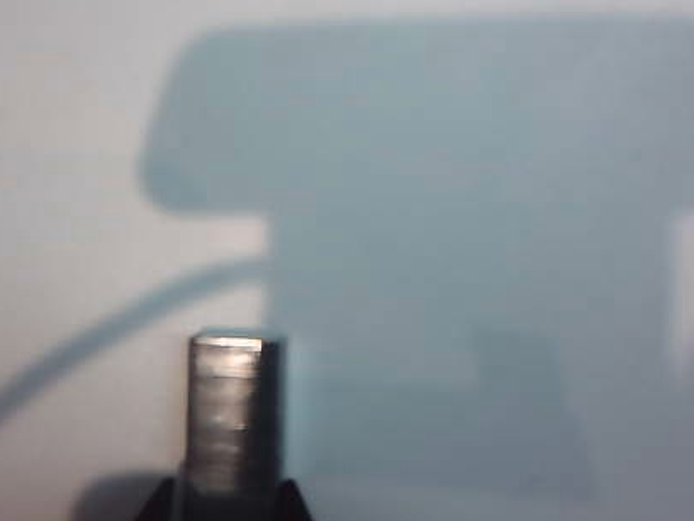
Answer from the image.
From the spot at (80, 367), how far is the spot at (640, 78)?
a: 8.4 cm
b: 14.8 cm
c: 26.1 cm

a: 8.4 cm

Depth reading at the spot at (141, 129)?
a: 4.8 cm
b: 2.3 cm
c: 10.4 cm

c: 10.4 cm

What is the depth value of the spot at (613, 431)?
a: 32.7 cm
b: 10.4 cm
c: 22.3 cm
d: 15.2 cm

b: 10.4 cm

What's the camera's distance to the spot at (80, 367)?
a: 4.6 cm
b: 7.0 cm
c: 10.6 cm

c: 10.6 cm

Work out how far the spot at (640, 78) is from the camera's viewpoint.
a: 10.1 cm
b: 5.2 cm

a: 10.1 cm

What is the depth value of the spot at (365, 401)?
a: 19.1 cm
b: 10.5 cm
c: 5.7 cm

b: 10.5 cm

